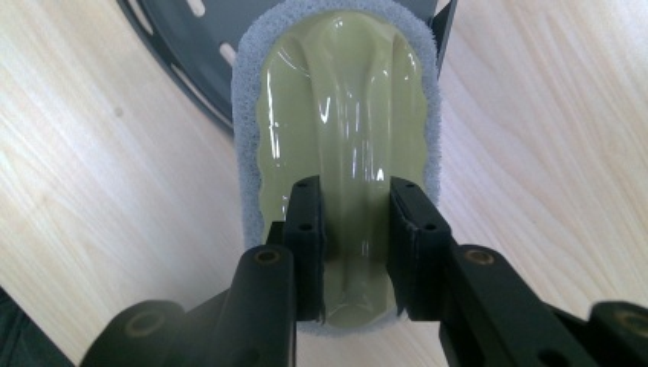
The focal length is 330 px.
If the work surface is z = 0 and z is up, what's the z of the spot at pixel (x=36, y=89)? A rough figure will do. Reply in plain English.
It's 0.00m up.
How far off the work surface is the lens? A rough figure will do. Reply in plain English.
The camera is at 0.23m.
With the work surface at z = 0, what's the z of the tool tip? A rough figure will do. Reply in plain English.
The tips are 0.12m up.
